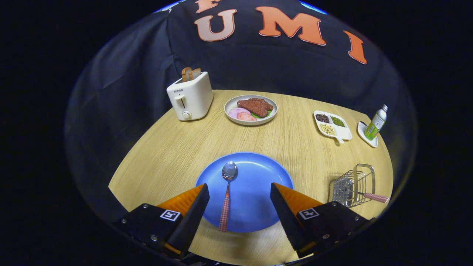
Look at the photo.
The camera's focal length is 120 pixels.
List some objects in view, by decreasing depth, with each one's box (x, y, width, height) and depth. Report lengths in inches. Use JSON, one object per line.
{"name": "small white plate", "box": [224, 95, 54, 31], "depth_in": 19.7}
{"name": "cooked steak", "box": [237, 98, 36, 20], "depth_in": 17.5}
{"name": "bread slice", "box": [189, 68, 12, 12], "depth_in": 15.5}
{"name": "bread slice", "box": [181, 67, 11, 15], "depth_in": 15.4}
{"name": "white toaster", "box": [167, 72, 46, 49], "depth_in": 15.1}
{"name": "spoon with checkered handle", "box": [219, 161, 19, 71], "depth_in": 10.4}
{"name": "blue plate", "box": [196, 152, 98, 80], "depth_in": 8.1}

